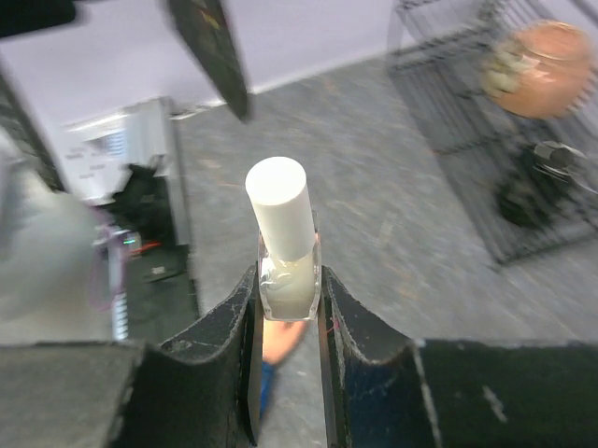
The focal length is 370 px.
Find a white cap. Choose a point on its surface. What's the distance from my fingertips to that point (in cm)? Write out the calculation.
Where the fingertips would meet: at (292, 275), depth ≈ 14.9 cm
White cap: at (277, 179), depth ≈ 9.4 cm
Ahead = object depth - fingertip depth = 9.4 - 14.9 = -5.5 cm
Right of the fingertips ≈ -0.3 cm
Down from the fingertips ≈ -3.2 cm
Straight-line distance = sqrt(ahead^2 + right^2 + down^2) = sqrt((-5.5)^2 + (-0.3)^2 + (-3.2)^2) = 6.4 cm
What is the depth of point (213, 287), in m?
0.58
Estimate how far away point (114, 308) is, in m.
0.58
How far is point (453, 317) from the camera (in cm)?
51.0
